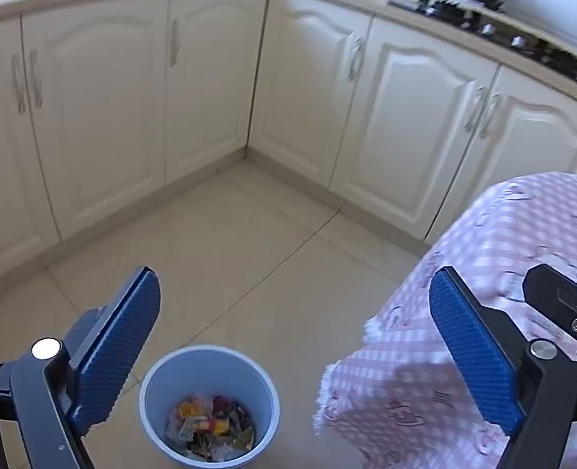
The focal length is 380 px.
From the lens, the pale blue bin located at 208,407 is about 31.6 inches away.
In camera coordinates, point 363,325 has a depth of 43.9 inches.
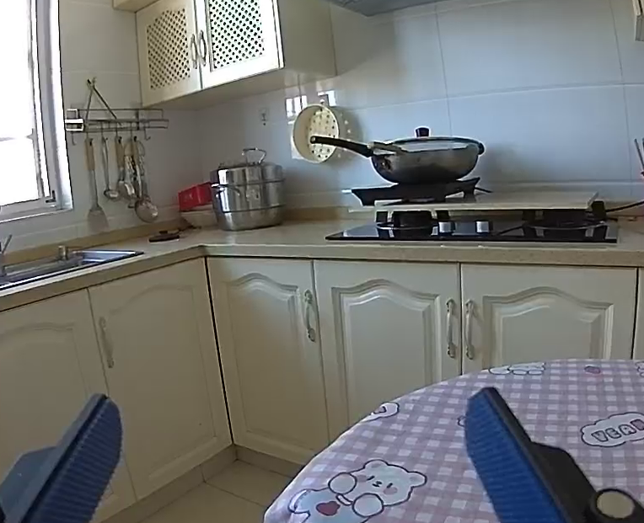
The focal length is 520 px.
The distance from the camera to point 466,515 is 15.0 inches.
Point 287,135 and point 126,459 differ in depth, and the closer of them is point 126,459.
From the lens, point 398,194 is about 55.2 inches away.
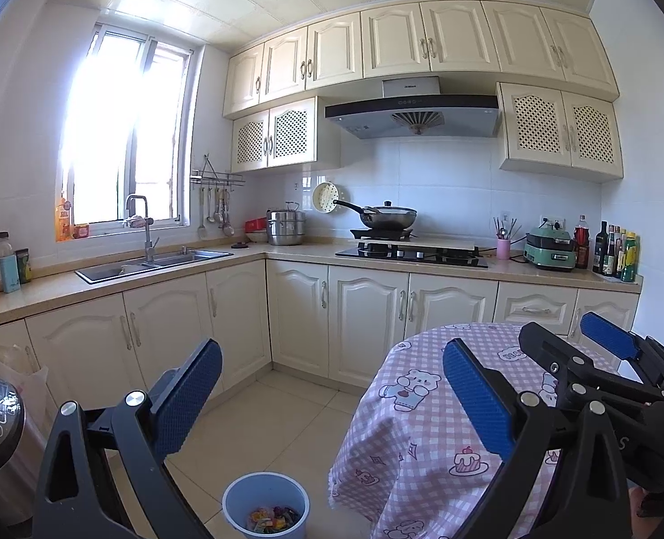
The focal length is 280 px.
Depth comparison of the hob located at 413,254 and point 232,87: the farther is point 232,87.
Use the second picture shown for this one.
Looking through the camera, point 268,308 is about 59.1 inches away.
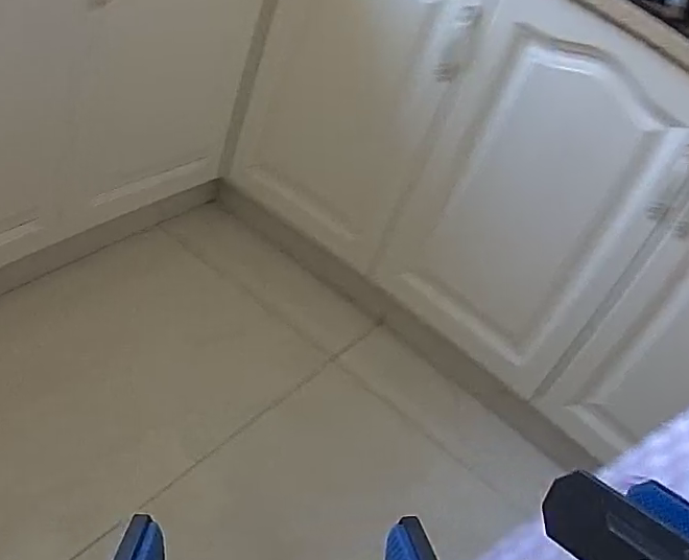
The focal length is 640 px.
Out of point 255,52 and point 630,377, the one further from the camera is point 255,52.
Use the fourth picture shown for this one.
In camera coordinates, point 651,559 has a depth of 4.4 inches.
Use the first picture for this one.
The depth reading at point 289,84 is 51.0 inches.
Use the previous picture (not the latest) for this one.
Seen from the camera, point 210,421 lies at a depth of 45.9 inches.
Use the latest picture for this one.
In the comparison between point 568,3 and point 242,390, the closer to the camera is point 568,3.
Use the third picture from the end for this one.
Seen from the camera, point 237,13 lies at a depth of 65.8 inches.
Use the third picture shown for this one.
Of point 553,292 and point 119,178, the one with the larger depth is point 119,178.
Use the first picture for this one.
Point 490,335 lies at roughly 3.4 inches from the camera.
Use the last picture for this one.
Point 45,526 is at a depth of 30.3 inches.
